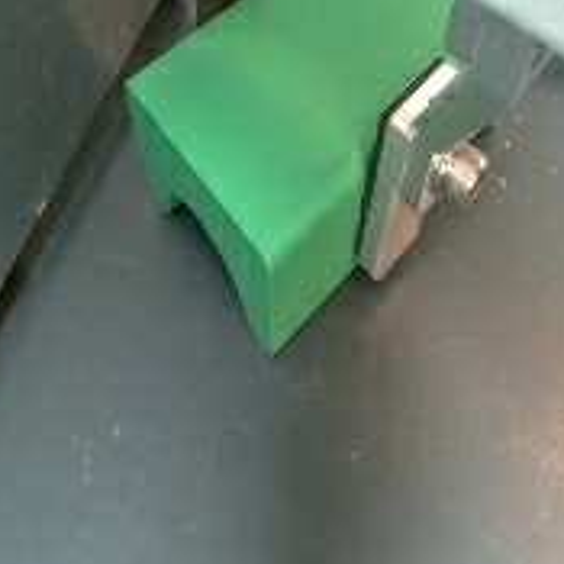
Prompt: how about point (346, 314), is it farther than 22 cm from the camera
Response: no

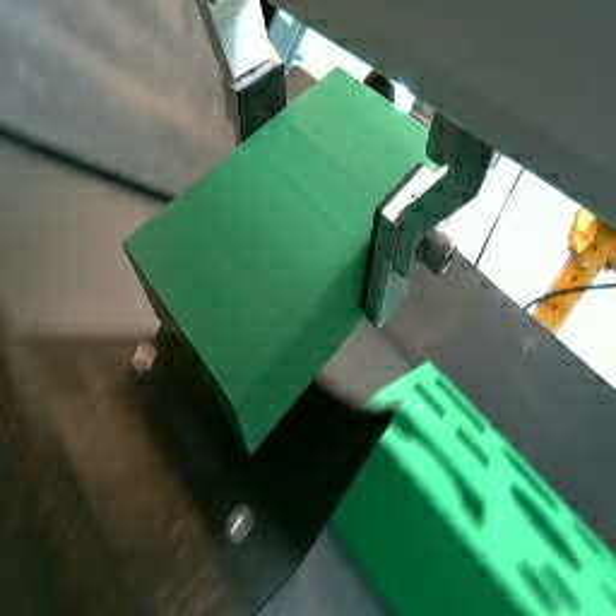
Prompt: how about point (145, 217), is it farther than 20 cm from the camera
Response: yes

